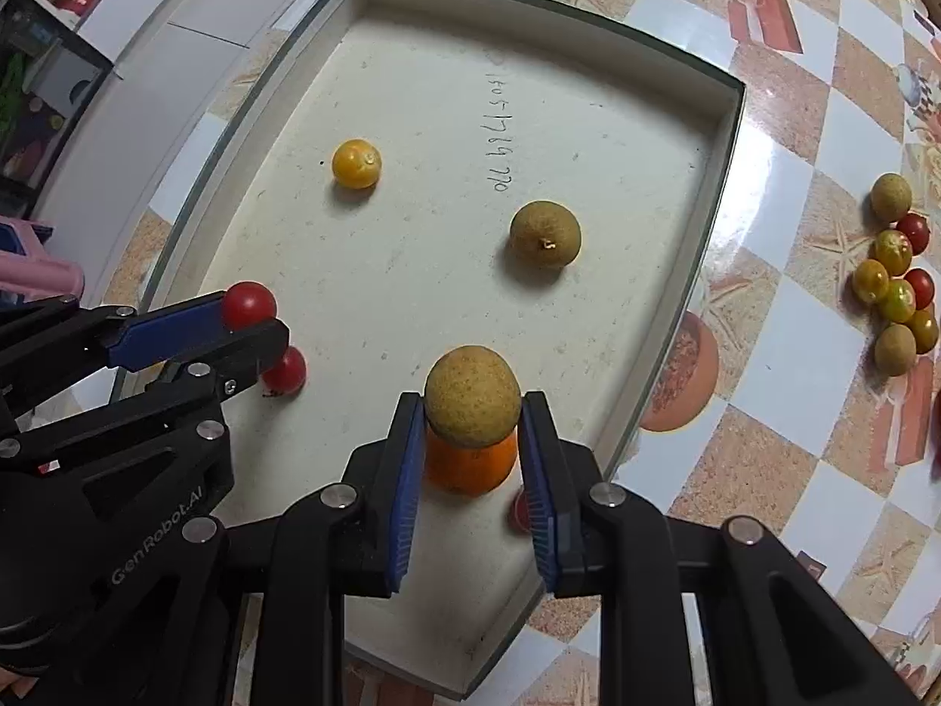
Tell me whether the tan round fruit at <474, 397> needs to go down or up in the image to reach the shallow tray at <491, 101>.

up

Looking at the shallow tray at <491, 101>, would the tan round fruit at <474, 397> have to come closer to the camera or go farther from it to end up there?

farther

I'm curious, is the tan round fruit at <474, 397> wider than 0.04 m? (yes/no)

no

